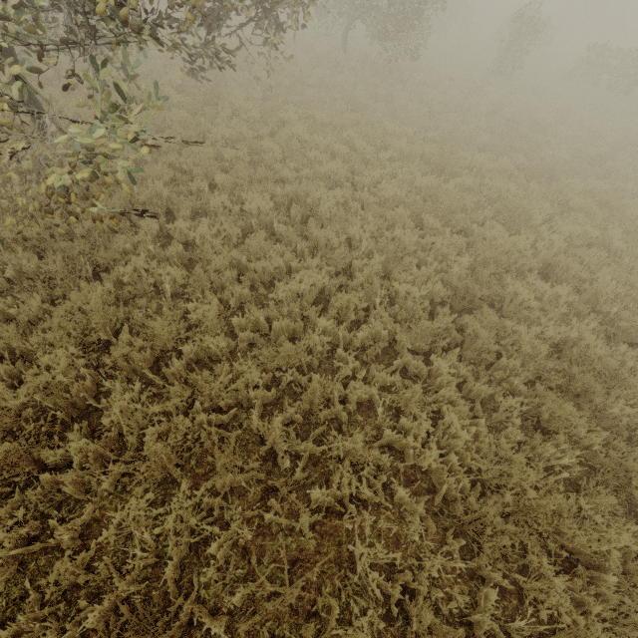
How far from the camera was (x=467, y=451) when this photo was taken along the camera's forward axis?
3936 mm

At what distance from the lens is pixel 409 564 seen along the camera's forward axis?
10.5 ft

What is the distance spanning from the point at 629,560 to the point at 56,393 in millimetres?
6429

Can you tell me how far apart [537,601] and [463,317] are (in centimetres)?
349

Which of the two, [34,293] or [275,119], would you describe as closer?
[34,293]

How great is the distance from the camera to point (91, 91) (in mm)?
9891

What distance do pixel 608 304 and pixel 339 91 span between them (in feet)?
37.6

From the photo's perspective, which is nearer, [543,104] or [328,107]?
[328,107]

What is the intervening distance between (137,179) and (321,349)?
18.1 ft

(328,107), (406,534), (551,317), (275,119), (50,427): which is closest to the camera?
(406,534)

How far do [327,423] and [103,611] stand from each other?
2493 millimetres

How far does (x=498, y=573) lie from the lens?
305 cm

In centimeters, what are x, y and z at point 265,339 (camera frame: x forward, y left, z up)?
(480, 80, -31)

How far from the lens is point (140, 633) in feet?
7.98

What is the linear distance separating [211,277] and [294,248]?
187cm

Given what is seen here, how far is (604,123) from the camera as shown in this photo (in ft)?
45.8

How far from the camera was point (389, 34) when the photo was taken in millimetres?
13320

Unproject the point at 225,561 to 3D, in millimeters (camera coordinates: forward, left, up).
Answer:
(3064, 895, -2332)

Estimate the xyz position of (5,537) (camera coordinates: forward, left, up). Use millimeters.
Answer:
(2811, 2762, -1928)

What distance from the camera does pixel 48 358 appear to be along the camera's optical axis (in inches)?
145

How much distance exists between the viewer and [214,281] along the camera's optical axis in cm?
503

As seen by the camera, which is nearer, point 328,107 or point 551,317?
point 551,317

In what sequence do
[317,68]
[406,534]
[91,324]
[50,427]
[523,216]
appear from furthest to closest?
[317,68] → [523,216] → [91,324] → [50,427] → [406,534]
